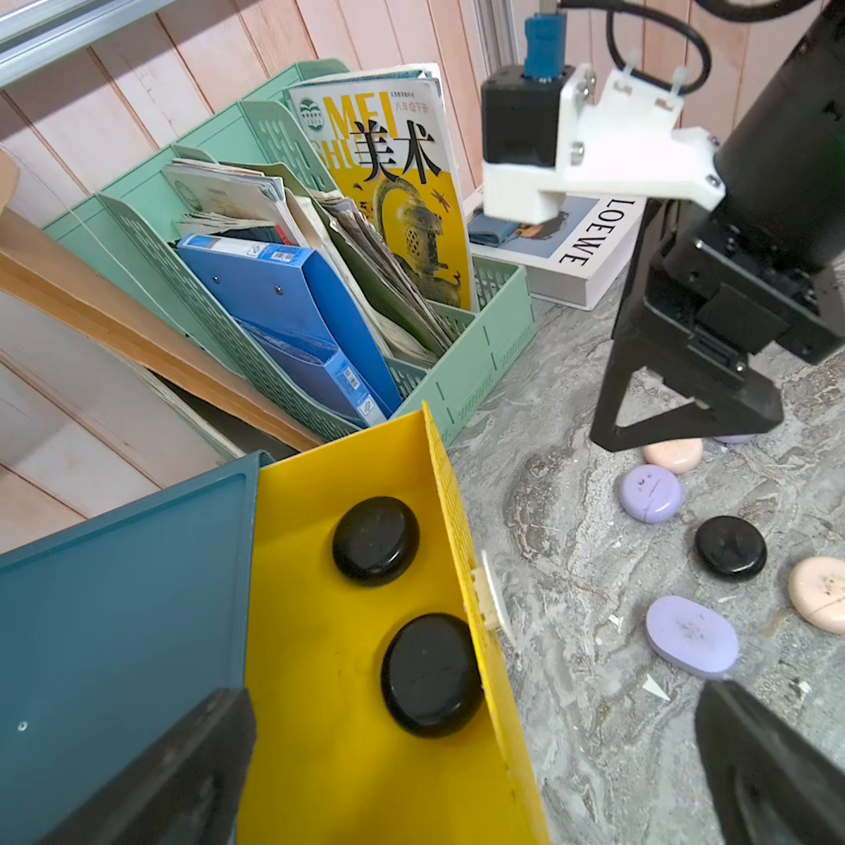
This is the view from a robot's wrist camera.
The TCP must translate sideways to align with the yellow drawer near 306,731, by 7.7 centimetres to the left.
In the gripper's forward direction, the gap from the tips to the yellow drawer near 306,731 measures 7.3 centimetres.
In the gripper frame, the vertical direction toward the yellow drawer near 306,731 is down.
